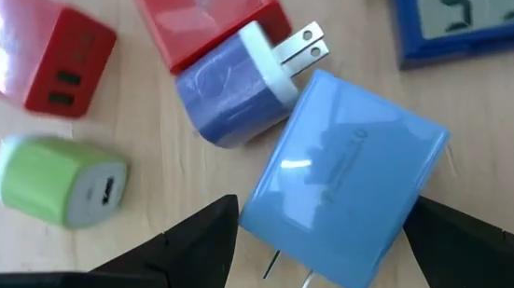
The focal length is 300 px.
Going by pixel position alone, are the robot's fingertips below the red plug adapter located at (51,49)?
Yes.
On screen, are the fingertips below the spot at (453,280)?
No.
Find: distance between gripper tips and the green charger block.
Around 9.7 cm.
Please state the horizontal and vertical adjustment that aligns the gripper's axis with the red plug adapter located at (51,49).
Left 10.4 cm, then up 5.3 cm.
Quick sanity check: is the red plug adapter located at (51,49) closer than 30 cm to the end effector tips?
Yes.
